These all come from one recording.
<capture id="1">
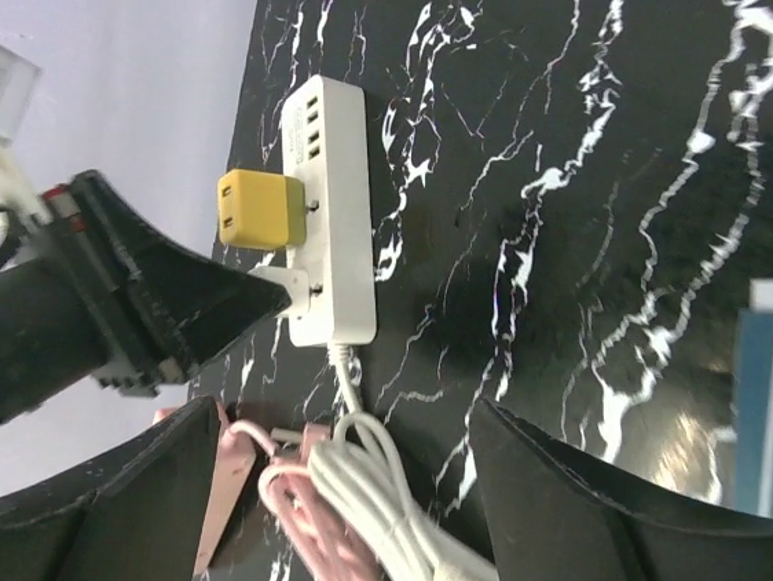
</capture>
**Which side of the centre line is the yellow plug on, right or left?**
Left.

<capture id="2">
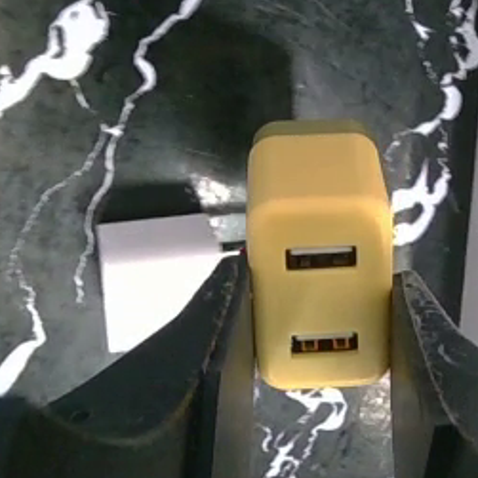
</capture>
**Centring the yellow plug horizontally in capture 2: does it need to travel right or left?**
Left.

